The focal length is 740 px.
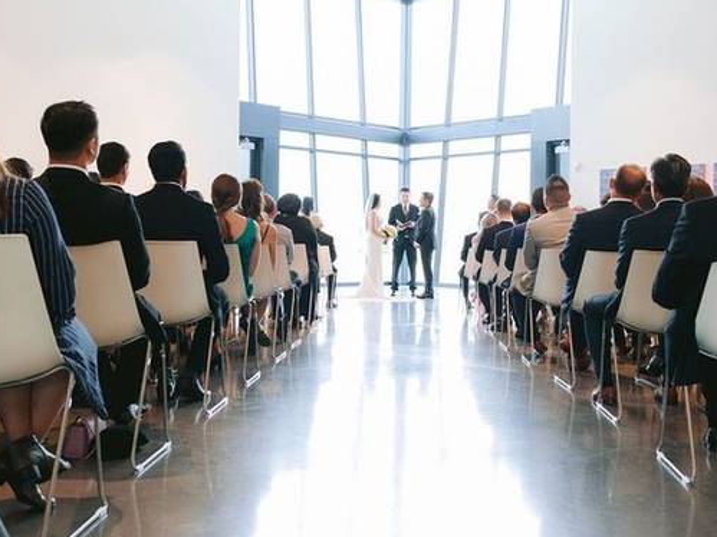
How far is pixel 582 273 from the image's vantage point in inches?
163

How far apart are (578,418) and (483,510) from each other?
144cm

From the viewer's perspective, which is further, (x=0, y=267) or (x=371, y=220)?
(x=371, y=220)

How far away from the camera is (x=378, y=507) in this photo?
2475 mm

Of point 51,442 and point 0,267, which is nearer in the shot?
point 0,267

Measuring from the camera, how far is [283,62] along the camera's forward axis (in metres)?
12.4

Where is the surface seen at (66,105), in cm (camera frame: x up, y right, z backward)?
(60, -106, -274)

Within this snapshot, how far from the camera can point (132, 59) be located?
9728mm

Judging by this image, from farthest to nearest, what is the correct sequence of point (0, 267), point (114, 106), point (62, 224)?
point (114, 106), point (62, 224), point (0, 267)

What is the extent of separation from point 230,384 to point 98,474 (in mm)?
1978

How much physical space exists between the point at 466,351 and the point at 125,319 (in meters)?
3.63

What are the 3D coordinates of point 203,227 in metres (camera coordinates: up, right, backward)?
(0.21, -0.79, -3.84)

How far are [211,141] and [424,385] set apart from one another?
700cm

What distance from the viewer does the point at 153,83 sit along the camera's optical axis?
9.93m

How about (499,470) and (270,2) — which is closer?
(499,470)

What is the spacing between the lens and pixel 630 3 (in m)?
9.86

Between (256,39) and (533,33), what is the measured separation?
467cm

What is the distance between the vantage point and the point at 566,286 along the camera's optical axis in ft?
14.5

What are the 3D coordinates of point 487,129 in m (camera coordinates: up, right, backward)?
(2.44, 2.29, -12.75)

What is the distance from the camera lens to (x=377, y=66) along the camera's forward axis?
13756mm

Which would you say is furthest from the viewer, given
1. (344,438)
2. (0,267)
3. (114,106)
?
(114,106)

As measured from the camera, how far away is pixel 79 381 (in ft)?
7.24

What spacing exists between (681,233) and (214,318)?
256 centimetres
